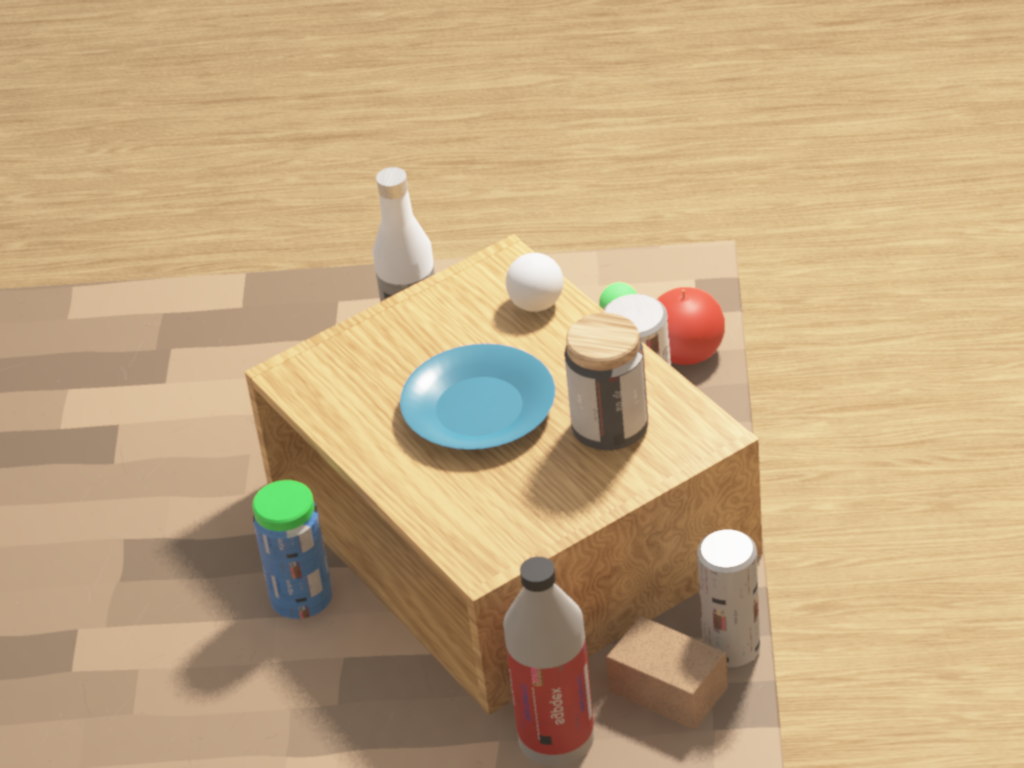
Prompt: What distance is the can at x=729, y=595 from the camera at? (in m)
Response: 2.5

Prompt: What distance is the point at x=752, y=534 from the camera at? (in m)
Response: 2.6

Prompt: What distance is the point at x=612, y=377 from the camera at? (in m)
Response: 2.5

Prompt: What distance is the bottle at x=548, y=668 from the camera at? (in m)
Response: 2.4

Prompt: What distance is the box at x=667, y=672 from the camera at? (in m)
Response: 2.5

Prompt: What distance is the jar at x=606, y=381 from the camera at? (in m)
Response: 2.5

